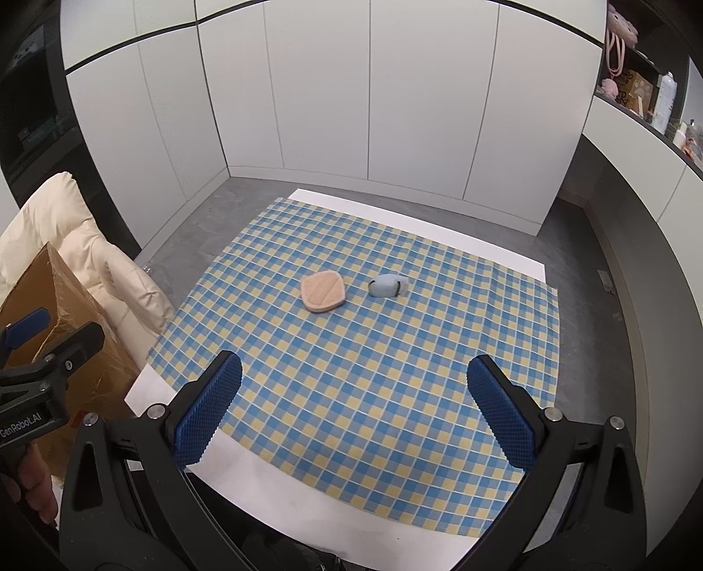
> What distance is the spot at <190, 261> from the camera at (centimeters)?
107.8 cm
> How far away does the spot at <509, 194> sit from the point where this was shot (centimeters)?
105.1 cm
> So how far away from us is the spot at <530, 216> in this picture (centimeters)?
108.3 cm
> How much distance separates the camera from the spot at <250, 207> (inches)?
51.3 in
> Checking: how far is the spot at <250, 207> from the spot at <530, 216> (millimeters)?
1410 mm
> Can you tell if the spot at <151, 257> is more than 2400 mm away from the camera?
no
